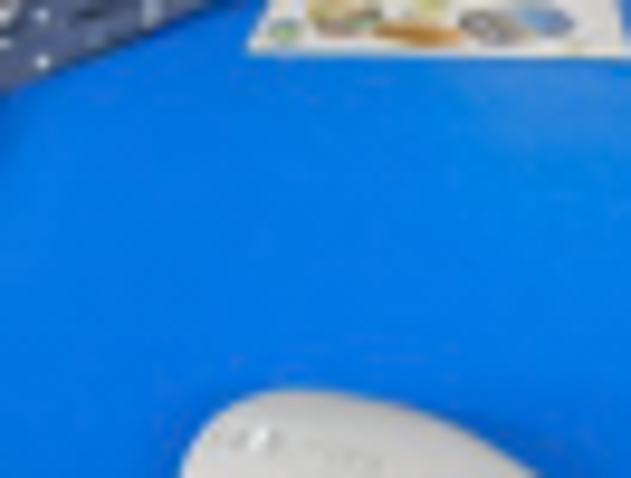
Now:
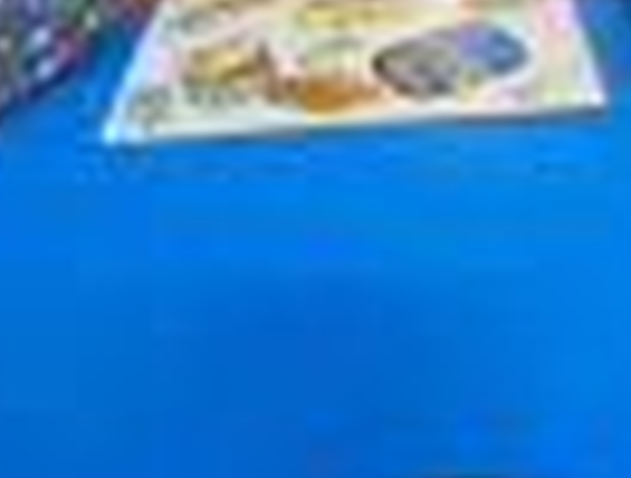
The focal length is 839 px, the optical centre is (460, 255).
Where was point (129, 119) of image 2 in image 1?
[269, 37]
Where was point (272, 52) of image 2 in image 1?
[381, 6]
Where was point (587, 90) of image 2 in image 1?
[618, 47]
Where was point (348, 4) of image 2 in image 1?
out of view
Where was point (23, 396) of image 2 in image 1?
[179, 192]
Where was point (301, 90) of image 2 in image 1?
[402, 32]
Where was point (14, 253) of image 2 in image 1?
[174, 111]
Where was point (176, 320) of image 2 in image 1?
[302, 155]
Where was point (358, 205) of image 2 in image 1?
[441, 101]
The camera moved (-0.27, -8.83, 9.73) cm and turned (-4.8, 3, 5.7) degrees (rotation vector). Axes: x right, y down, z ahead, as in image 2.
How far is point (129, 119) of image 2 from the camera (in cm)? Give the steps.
In image 1: (269, 37)
Lens distortion: too large to triangulate
Estimated depth ≈ 33.5 cm
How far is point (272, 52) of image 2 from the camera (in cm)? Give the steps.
In image 1: (381, 6)
Lens distortion: too large to triangulate
Estimated depth ≈ 36.6 cm
